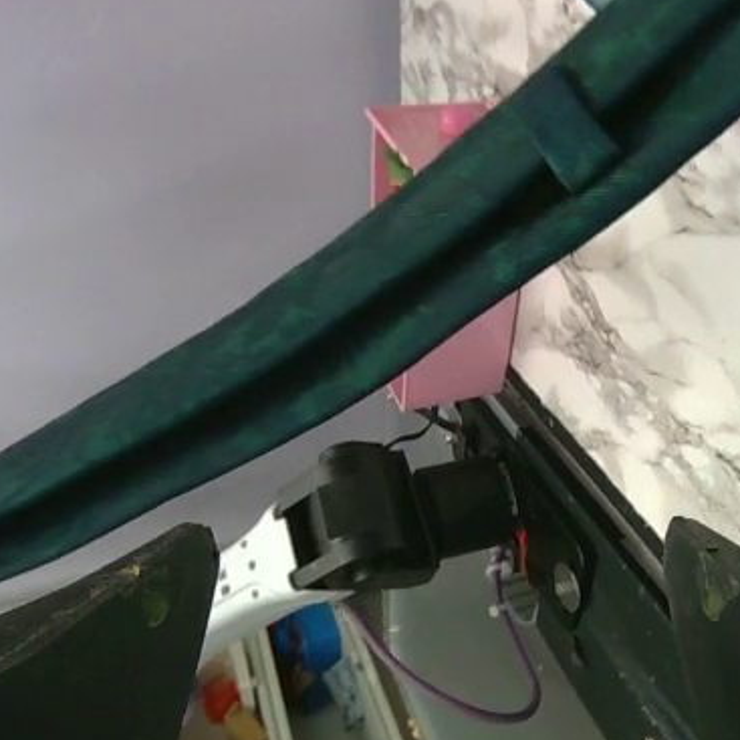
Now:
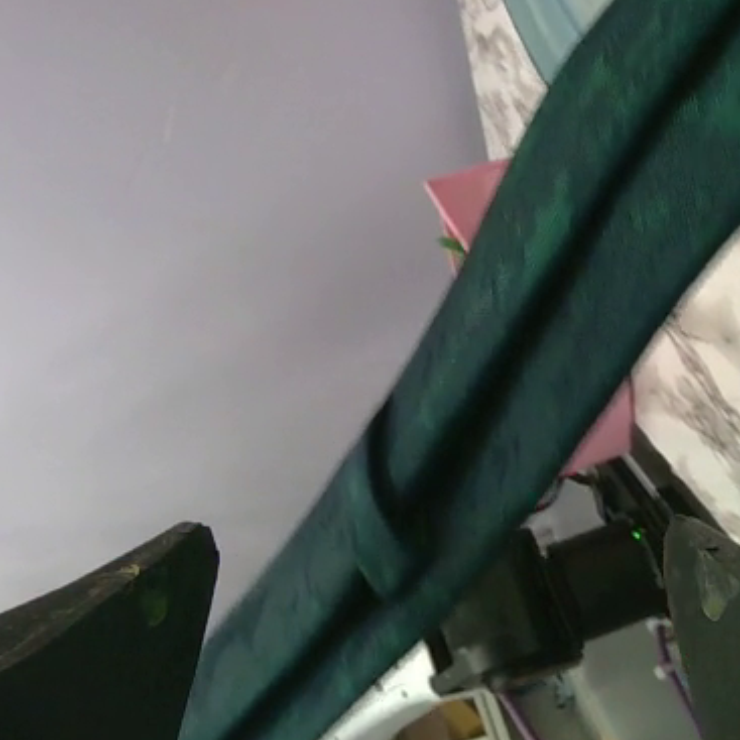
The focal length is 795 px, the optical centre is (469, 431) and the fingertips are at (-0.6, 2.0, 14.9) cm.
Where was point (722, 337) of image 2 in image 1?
[613, 264]
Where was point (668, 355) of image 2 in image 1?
[557, 291]
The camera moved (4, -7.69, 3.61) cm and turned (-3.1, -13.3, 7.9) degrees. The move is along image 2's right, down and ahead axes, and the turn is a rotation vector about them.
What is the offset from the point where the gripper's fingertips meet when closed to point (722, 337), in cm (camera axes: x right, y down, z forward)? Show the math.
In image 1: (613, 264)
Lens distortion: small
With the camera's turn undone = (613, 264) rotated by (3.1, 13.3, -7.9) degrees = (788, 172)
Disparity in y = 172 - 337 = -165 px
Pixels from centre = 172 - 431 = -259 px
Depth = (focal length * move down - pixels from centre * move ahead) / disparity = (795 * (-7.69) - (-259) * 3.61) / (-165) = (-6113.55 - (-934.99)) / (-165) = -5178.56 / (-165) = 31.4 cm
Right of the camera = (x - centre x) * depth / focal length = (722 - 469) * 31.4 / 795 = 10.0 cm
Down from the camera = (y - centre y) * depth / focal length = (337 - 431) * 31.4 / 795 = -3.7 cm
Offset = (right, down, depth) - fingertips = (10.0, -3.7, 31.4) - (-0.6, 2.0, 14.9) = (10.6, -5.7, 16.5) cm
Would closing now pinch that exact spot? no
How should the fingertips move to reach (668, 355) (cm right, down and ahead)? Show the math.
In image 1: (557, 291)
Lens distortion: small
With the camera's turn undone = (557, 291) rotated by (3.1, 13.3, -7.9) degrees = (729, 213)
Disparity in y = 213 - 355 = -142 px
Pixels from centre = 213 - 431 = -218 px
Depth = (focal length * move down - pixels from centre * move ahead) / disparity = (795 * (-7.69) - (-218) * 3.61) / (-142) = (-6113.55 - (-786.98)) / (-142) = -5326.57 / (-142) = 37.5 cm
Right of the camera = (x - centre x) * depth / focal length = (668 - 469) * 37.5 / 795 = 9.4 cm
Down from the camera = (y - centre y) * depth / focal length = (355 - 431) * 37.5 / 795 = -3.6 cm
Offset = (right, down, depth) - fingertips = (9.4, -3.6, 37.5) - (-0.6, 2.0, 14.9) = (10.0, -5.6, 22.6) cm
Would closing now pinch that exact spot? no
